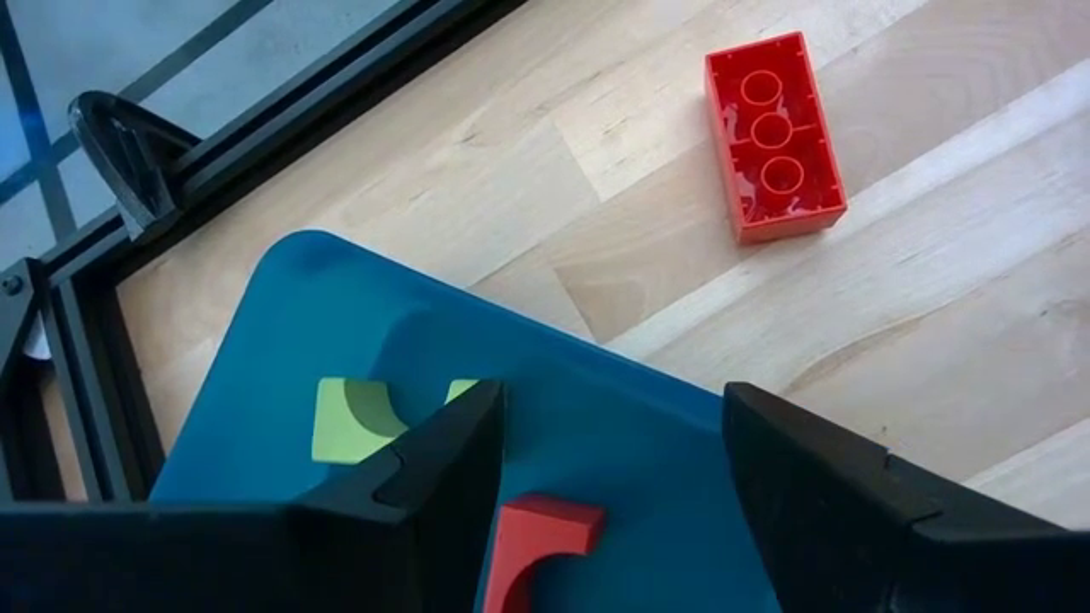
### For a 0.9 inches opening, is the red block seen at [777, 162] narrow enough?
No.

